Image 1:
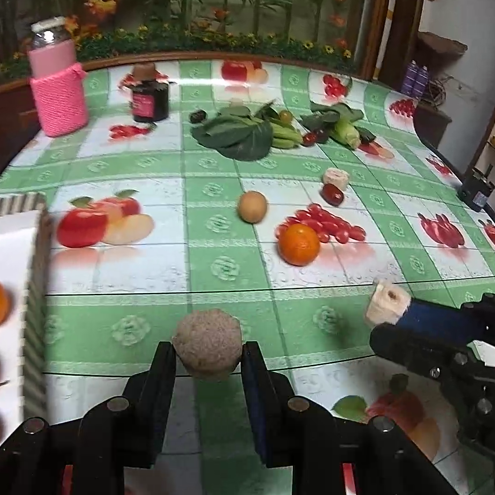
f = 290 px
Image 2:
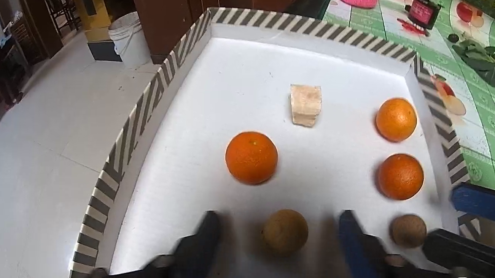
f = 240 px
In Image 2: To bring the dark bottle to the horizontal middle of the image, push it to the left.
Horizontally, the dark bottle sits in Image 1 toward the left.
